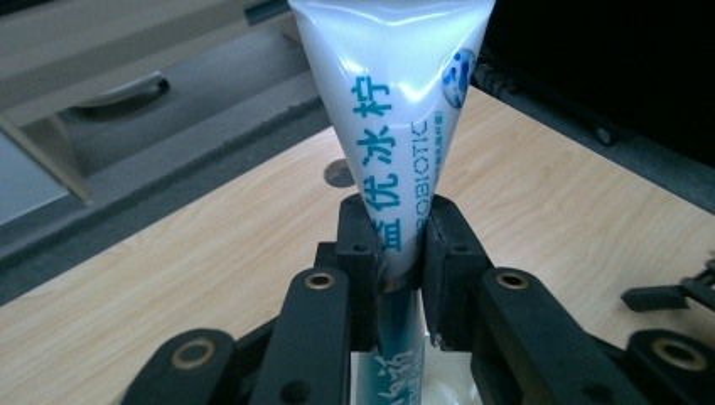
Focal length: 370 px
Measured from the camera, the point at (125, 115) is 1614 mm away.
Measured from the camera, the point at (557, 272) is 346 mm away.
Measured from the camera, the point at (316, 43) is 72 mm away.
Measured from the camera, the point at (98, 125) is 1585 mm away.
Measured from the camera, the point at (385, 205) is 85 mm away.
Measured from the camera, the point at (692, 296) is 281 mm away.
